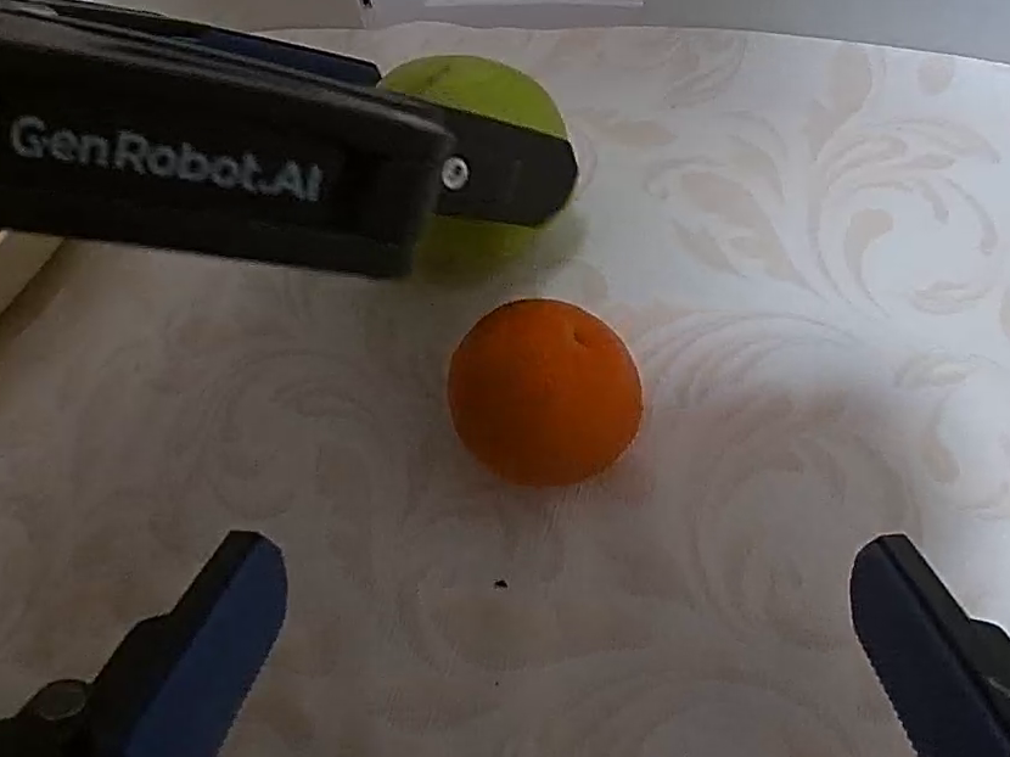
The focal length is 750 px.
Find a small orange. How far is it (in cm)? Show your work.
Location: (544, 385)
Opposite edges: (448, 393), (641, 393)
Apparent size = 641 - 448 = 193 px
Physical size ≈ 3.5 cm
Depth = focal length * physical size / apparent size = 750 * 3.5 / 193 = 13.6 cm
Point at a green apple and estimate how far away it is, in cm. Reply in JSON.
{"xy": [463, 248], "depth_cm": 16.0}
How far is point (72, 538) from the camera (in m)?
0.156
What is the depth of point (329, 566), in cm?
14.4
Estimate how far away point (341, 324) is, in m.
0.177
